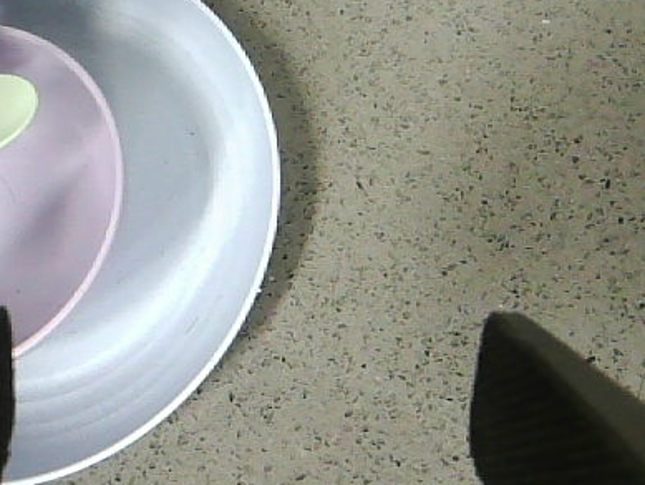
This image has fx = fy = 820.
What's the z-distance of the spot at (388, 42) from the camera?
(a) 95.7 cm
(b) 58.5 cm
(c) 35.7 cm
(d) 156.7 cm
(c)
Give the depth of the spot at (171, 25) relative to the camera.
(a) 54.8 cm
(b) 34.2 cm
(b)
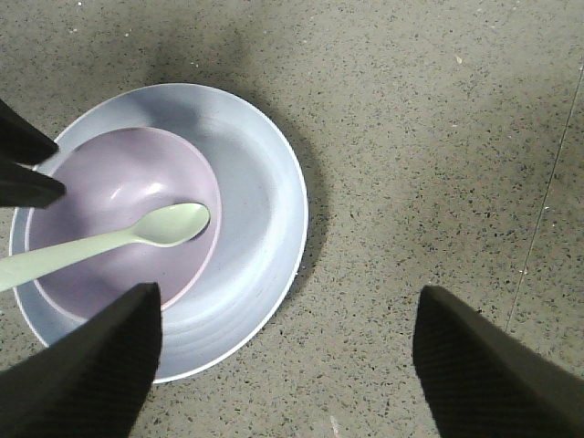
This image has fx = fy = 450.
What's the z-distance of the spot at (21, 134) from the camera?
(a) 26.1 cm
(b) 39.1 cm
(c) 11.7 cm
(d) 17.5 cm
(a)
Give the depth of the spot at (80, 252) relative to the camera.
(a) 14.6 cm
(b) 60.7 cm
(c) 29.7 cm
(c)
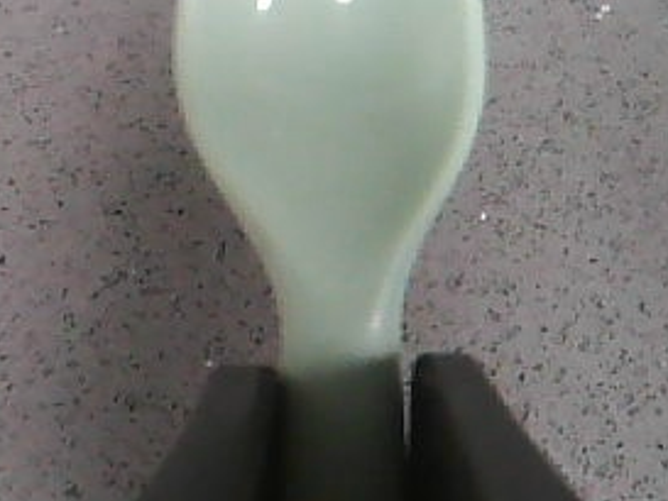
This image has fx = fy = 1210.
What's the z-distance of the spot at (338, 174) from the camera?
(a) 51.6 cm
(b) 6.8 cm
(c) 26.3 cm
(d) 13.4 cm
(d)
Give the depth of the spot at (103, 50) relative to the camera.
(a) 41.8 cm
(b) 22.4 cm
(a)
